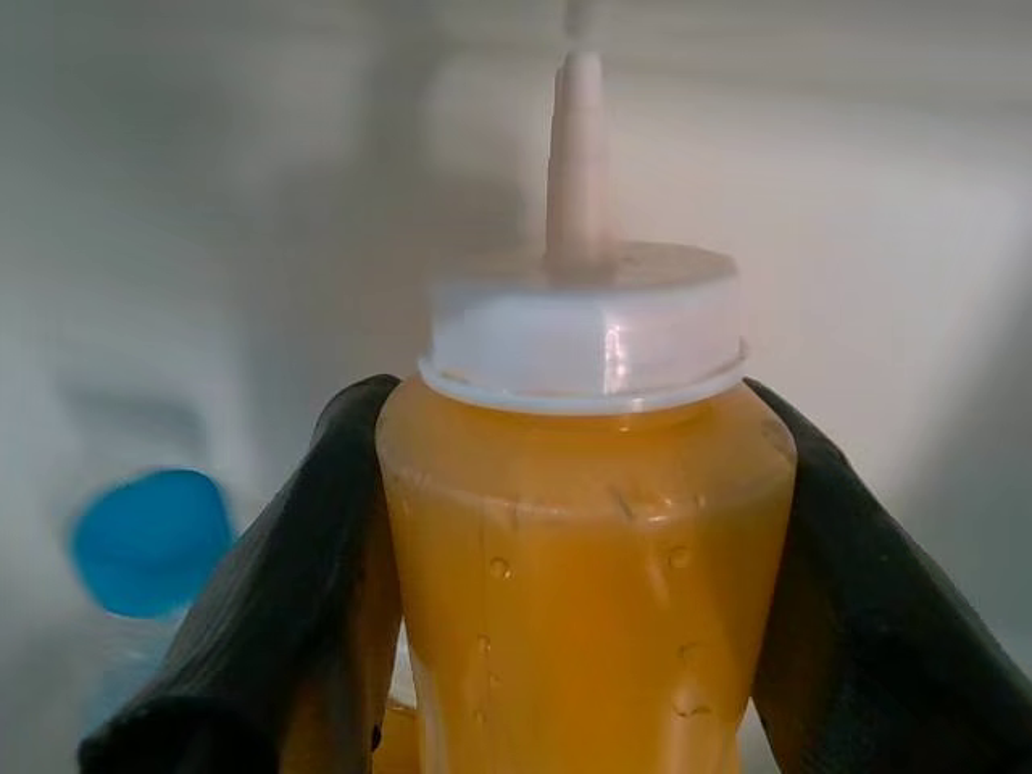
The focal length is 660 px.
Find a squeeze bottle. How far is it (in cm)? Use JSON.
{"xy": [589, 476], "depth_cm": 5.9}
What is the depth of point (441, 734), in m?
0.073
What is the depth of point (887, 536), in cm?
6.2
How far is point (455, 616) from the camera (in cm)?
6.4
